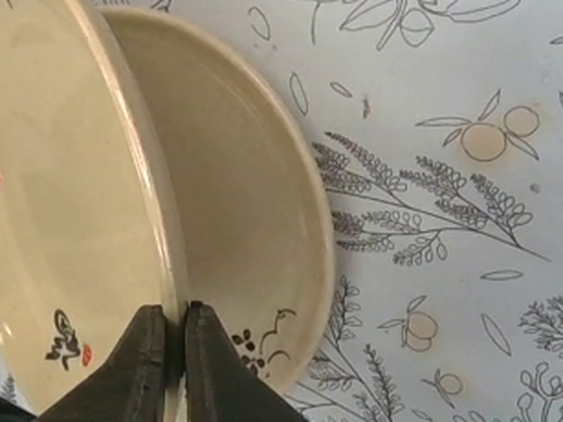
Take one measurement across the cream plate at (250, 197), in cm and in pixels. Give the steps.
Physical size ≈ 11.8 cm
Opposite edges: (189, 25), (299, 375)
Size in pixels = √((299 - 189)² + (375 - 25)²) = 367 px
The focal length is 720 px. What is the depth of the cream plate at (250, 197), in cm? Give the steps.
Depth = focal length × physical size / size in pixels = 720 × 11.8 / 367 = 23.1 cm
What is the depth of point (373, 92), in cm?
20.7
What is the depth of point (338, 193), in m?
0.223
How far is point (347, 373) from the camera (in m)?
0.241
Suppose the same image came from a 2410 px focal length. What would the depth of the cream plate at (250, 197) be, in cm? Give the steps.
Depth = focal length × physical size / size in pixels = 2410 × 11.8 / 367 = 77.5 cm
